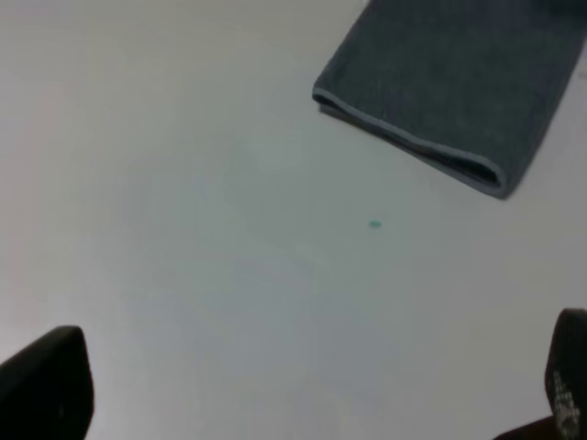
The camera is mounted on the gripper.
Q1. The point at (149, 195) is how far from the camera?
A1. 42.6 centimeters

Q2. How far does the point at (61, 42) lie from the point of view of this shot?
A2. 48.6 centimeters

Q3. Is the point at (63, 167) or the point at (94, 373) the nearer one?
A3. The point at (94, 373)

Q4. Check which of the point at (352, 104) and the point at (329, 328) is farther from the camera.
A4. The point at (352, 104)

